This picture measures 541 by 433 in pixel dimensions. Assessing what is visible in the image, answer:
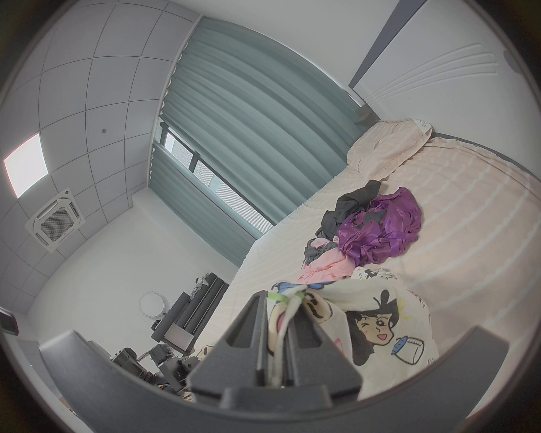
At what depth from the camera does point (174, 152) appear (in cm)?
213.8

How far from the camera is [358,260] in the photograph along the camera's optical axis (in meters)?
0.374

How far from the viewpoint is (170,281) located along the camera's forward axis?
2.390 m

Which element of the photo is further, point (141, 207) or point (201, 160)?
point (141, 207)

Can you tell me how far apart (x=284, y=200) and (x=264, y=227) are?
683 mm

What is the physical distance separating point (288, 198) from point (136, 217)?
3298 mm

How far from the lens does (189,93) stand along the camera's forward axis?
1.405 meters

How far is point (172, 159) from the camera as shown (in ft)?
6.896

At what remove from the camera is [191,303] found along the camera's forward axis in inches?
85.47

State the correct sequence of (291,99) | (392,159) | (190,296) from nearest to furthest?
(392,159) < (291,99) < (190,296)

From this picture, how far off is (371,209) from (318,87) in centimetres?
137.1

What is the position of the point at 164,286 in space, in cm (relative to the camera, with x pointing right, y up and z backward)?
(-202.5, -134.5, -226.9)

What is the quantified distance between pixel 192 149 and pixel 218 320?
2282 millimetres

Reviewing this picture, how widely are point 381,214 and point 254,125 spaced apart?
1562mm

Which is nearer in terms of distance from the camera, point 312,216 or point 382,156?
point 382,156

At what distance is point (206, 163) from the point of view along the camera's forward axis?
6.656ft

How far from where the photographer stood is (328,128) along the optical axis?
1.275 metres

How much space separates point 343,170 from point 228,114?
141.4cm

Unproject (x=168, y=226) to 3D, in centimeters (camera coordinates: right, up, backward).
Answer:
(-210.0, -19.4, -265.7)

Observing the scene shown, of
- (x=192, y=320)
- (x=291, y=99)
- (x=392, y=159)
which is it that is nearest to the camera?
(x=392, y=159)

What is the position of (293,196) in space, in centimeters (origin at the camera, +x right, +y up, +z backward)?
(29.6, 25.7, -178.7)

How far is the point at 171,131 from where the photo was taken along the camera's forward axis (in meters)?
1.921

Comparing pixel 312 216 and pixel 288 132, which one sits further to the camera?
pixel 288 132
